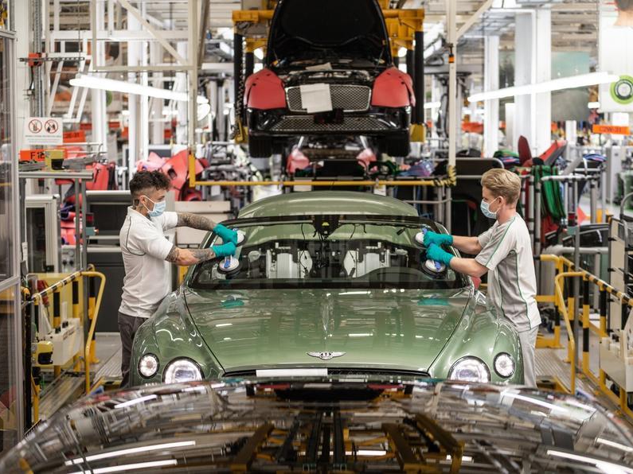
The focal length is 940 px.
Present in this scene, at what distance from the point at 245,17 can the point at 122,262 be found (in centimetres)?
296

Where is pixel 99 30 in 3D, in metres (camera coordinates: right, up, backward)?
(-3.14, 3.00, -13.58)

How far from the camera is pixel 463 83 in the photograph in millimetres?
26186

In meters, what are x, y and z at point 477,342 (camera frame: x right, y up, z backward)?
(0.76, -0.50, -4.39)

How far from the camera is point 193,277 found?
5.50 metres

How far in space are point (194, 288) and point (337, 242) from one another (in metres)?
0.87

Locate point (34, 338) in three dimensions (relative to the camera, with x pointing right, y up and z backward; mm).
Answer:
(-1972, -710, -6548)

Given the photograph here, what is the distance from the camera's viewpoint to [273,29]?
30.0 feet

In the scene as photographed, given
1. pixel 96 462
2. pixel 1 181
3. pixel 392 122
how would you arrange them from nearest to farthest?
pixel 96 462 < pixel 1 181 < pixel 392 122

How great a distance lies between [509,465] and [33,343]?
16.4 feet

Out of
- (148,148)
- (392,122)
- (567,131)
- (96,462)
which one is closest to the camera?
(96,462)

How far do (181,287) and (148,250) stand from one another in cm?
33

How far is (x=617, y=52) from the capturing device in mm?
12194

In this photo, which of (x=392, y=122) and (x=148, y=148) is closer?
(x=392, y=122)

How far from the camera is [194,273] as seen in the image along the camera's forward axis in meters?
5.52

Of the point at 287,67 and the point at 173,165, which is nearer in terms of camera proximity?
the point at 287,67

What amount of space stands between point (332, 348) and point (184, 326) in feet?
2.62

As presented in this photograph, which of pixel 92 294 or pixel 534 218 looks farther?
pixel 534 218

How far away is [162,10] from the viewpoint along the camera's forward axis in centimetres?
2264

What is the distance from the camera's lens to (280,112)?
9.05 m

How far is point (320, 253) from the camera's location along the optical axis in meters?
5.44

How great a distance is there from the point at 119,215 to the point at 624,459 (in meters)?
8.23

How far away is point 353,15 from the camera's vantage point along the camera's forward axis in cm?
905
